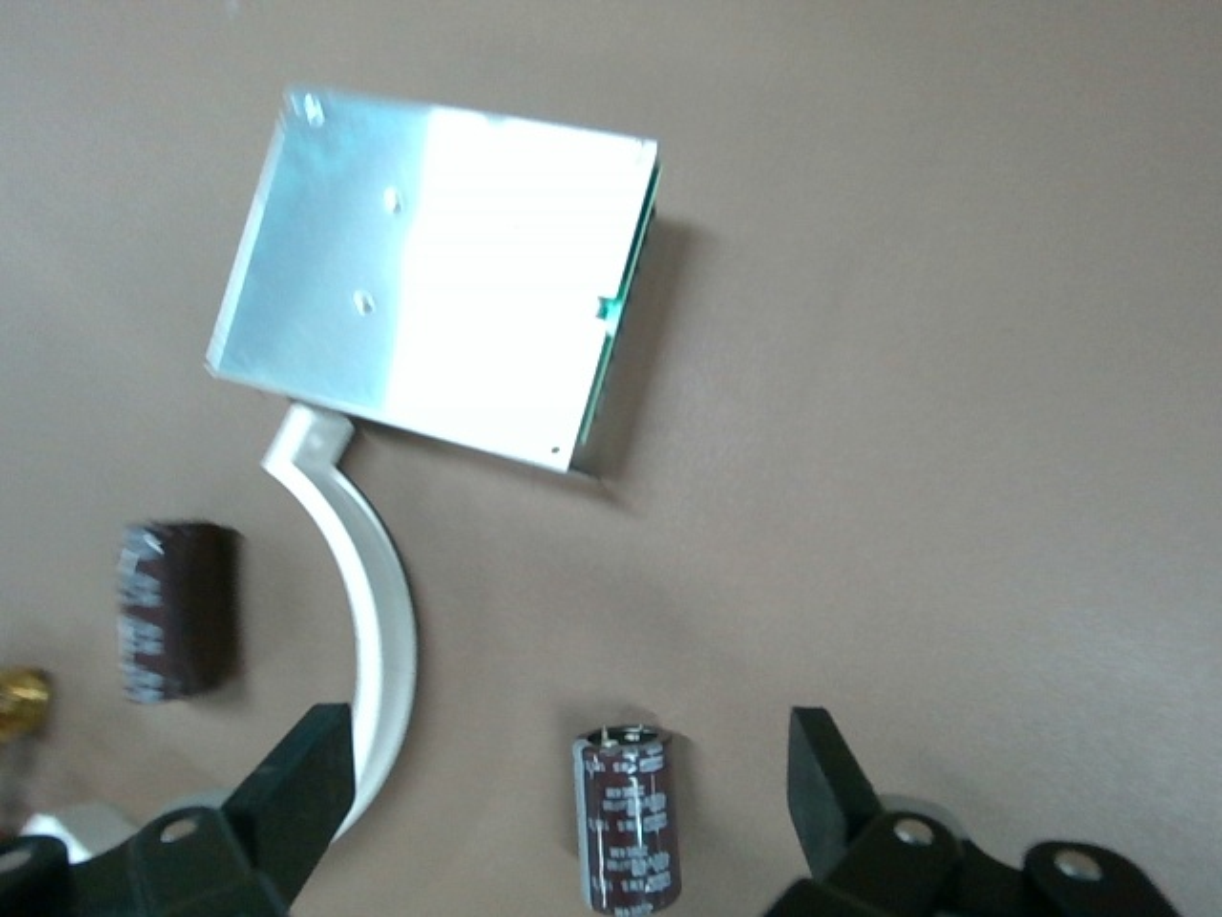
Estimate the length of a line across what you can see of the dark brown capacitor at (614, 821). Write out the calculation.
Actual span ~ 2.9 cm
Endpoints: (576, 825), (675, 817)
Span in the image = sqrt((675 - 576)**2 + (825 - 817)**2) = 99 px
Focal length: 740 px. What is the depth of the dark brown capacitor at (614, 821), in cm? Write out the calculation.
Distance = focal length * actual span / span in the image = 740 * 2.9 / 99 = 21.7 cm
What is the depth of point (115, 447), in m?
0.294
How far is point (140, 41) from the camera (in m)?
0.309
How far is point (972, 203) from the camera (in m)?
0.230
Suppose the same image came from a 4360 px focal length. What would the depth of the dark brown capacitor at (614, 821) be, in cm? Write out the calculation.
Distance = focal length * actual span / span in the image = 4360 * 2.9 / 99 = 127.7 cm
